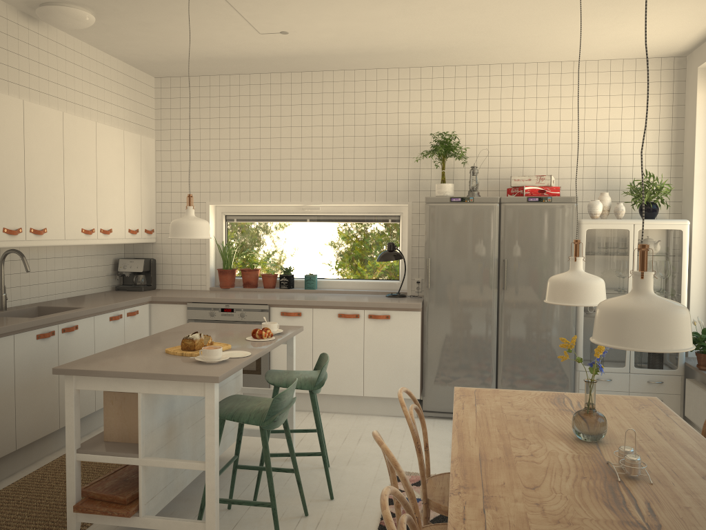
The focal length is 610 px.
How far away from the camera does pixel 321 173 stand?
5.44 metres

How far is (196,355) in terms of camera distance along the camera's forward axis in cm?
301

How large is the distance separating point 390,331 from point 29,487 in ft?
8.64

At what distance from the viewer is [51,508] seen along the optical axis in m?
3.23

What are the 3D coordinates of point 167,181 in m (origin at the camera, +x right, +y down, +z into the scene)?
(-1.73, -0.74, 5.70)

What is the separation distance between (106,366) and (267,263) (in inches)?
118

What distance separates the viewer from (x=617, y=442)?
213 centimetres

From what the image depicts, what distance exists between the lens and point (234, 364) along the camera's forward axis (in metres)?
2.86

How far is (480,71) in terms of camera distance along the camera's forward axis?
516cm

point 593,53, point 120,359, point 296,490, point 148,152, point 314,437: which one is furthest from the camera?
point 148,152

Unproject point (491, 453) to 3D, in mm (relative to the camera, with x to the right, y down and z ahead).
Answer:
(460, 637, 2023)

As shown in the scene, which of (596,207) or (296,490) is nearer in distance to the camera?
(296,490)

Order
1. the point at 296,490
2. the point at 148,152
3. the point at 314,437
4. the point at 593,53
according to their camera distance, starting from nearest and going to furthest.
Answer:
the point at 296,490 → the point at 314,437 → the point at 593,53 → the point at 148,152

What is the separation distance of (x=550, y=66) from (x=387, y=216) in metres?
1.85

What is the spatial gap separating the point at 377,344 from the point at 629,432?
2.74 metres

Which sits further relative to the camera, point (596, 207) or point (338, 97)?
point (338, 97)

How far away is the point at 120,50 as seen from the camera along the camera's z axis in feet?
15.9

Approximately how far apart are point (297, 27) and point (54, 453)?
10.9ft

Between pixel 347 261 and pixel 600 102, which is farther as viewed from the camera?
pixel 347 261

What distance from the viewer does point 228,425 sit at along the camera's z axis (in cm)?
378

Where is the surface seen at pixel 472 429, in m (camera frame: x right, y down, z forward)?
(0.44, 0.63, 2.26)

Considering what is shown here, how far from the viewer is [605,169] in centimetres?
502

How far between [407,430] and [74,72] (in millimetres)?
3621
